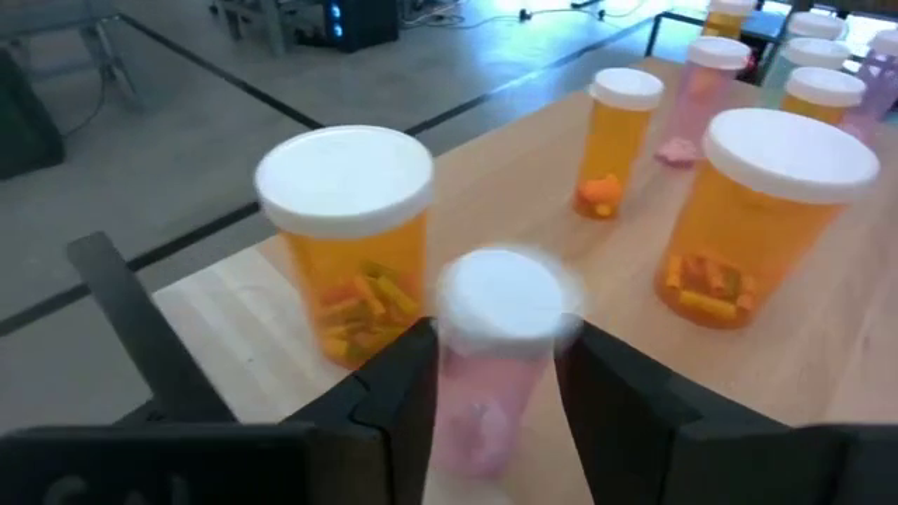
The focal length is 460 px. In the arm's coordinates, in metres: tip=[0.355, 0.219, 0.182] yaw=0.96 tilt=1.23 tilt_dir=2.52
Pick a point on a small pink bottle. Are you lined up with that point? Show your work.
Small pink bottle: at (484, 379)
Where the gripper would land if it went straight down: (495, 336)
Gap right in the image ≈ -0.004 m
Gap up in the image ≈ -0.015 m
Image right, in the arm's axes = (cos(yaw), sin(yaw)) = (cos(0.96), sin(0.96)) = (0.574, 0.819)
Image up, in the arm's axes = (-sin(yaw), cos(yaw)) = (-0.819, 0.574)
Move = gap right × image right + gap up × image up = -0.004 × (0.574, 0.819) + (-0.015) × (-0.819, 0.574) = (0.010, -0.012) m
Target = tip + move = (0.355, 0.219) + (0.010, -0.012) = (0.365, 0.207) m
Length of the move = √(0.010² + (-0.012)²) = 0.016 m
Lined up (within 0.02 m)? 0.016 < 0.02, so yes
